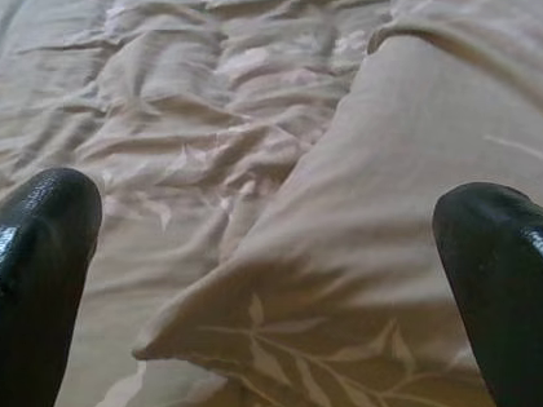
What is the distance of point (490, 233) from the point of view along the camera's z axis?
0.285 ft

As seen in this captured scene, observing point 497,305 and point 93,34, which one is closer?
point 497,305

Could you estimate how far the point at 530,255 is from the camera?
0.076 meters

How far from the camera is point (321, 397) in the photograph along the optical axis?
31.9 cm

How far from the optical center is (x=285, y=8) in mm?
676

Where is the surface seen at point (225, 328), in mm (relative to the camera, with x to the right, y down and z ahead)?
(-30, 79, 329)

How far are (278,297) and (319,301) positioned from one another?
0.083 feet

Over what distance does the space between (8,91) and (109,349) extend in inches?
14.24

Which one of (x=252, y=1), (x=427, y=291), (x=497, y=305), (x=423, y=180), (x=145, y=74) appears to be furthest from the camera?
(x=252, y=1)

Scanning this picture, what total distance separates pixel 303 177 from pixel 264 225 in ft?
0.163

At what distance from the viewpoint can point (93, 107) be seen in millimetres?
549

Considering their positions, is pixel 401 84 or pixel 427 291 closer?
pixel 427 291

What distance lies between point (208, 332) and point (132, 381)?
7.2 centimetres

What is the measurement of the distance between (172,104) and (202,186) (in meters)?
0.128

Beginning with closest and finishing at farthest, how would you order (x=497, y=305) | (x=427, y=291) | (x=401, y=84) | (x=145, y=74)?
(x=497, y=305) < (x=427, y=291) < (x=401, y=84) < (x=145, y=74)

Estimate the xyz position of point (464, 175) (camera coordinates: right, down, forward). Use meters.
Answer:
(0.119, -0.018, 0.330)

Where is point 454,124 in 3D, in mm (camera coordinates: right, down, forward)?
(126, -55, 366)

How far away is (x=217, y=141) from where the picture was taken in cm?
50.7

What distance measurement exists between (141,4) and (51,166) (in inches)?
12.13

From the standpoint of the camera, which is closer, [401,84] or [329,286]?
[329,286]

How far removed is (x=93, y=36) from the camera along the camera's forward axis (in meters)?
0.638

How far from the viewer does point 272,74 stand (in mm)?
586

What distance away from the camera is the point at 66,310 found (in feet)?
0.273
